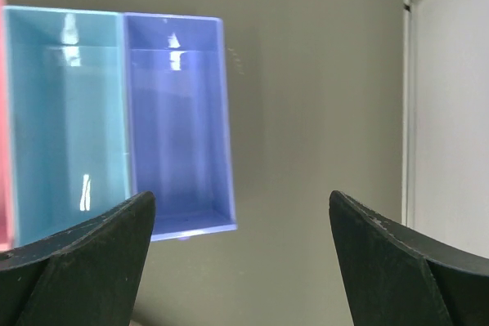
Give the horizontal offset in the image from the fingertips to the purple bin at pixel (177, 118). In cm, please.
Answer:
6.5 cm to the left
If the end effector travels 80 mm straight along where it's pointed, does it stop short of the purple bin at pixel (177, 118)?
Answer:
yep
